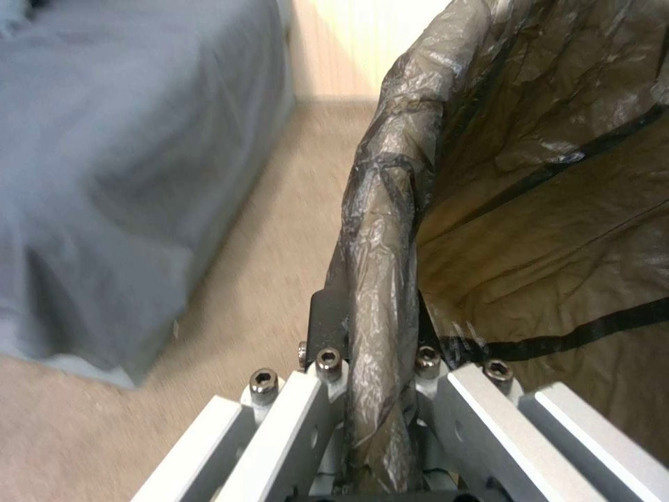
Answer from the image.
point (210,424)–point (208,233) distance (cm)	51.8
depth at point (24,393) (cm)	54.3
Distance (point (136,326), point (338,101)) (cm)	77.2
